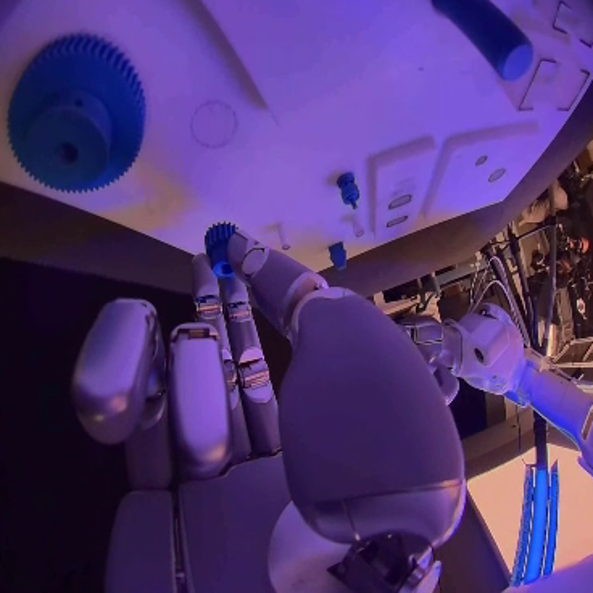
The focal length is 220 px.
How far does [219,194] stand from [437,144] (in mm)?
164

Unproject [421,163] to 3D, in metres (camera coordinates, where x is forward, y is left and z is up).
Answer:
(0.143, -0.096, 0.084)

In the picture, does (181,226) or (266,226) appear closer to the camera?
(181,226)

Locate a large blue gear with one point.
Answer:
(76, 110)

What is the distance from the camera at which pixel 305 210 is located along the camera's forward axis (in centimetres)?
18.1

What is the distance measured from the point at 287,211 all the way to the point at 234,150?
0.236 ft

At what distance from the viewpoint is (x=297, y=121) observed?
10.4 centimetres

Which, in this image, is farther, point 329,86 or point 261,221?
point 261,221

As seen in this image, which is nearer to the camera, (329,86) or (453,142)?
(329,86)

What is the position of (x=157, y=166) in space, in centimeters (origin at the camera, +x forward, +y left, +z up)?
(9.6, 7.3, 5.8)

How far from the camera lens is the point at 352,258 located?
1.053ft

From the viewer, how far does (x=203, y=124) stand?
88mm

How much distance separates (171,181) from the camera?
108 millimetres

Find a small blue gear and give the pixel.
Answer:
[219, 240]

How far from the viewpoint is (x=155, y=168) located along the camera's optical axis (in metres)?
0.096

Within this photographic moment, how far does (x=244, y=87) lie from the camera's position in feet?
0.262

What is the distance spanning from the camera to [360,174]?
0.156 metres

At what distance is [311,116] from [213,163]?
0.057 meters

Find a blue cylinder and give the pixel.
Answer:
[481, 23]

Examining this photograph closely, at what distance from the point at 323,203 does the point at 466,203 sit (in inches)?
7.84
